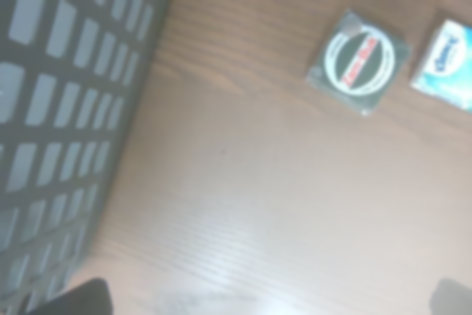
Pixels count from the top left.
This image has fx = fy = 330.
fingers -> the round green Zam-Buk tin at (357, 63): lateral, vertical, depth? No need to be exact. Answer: Travel 0.07 m right, 0.04 m up and 0.21 m forward.
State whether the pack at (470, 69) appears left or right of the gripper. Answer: The answer is right.
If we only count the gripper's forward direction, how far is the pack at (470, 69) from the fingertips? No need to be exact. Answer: 0.20 m along the approach axis.
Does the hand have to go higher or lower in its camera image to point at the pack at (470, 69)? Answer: In the picture, up.
